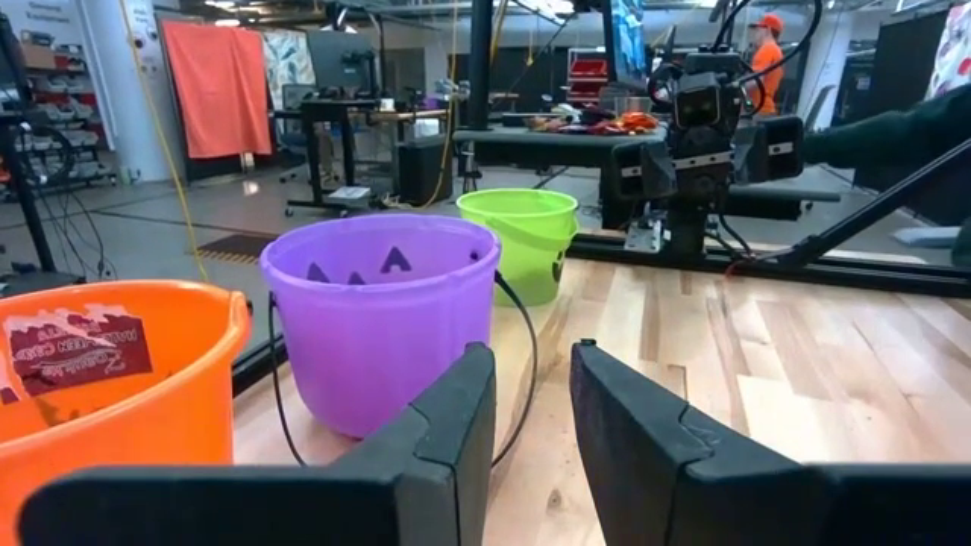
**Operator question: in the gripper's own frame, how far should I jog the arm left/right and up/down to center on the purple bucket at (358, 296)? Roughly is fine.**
9 cm to the left and 5 cm down

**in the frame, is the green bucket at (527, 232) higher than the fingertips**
Yes

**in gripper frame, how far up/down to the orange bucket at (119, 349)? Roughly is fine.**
7 cm down

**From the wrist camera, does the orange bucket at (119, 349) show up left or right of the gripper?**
Left

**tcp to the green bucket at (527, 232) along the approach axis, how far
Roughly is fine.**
42 cm

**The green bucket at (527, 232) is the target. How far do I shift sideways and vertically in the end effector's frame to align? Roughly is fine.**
3 cm to the right and 8 cm down

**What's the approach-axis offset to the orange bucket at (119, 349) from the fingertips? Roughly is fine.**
13 cm

